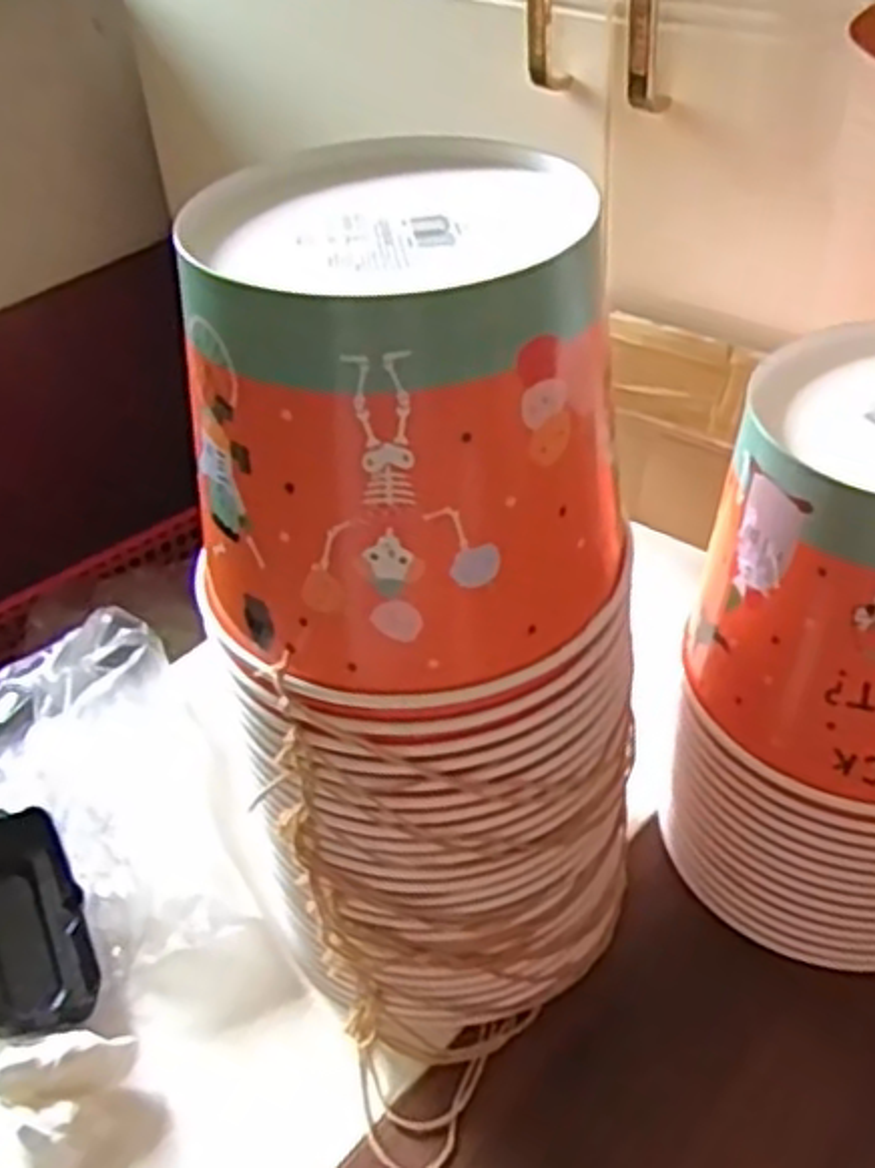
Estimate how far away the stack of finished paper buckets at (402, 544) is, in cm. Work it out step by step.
Opposite edges: (379, 139), (442, 1063)
Physical span ~ 35.9 cm
Apparent span = sqrt((442 - 379)**2 + (1063 - 139)**2) = 926 px
Focal length ~ 1150 px
Distance from the camera = focal length * physical span / apparent span = 1150 * 35.9 / 926 = 44.6 cm
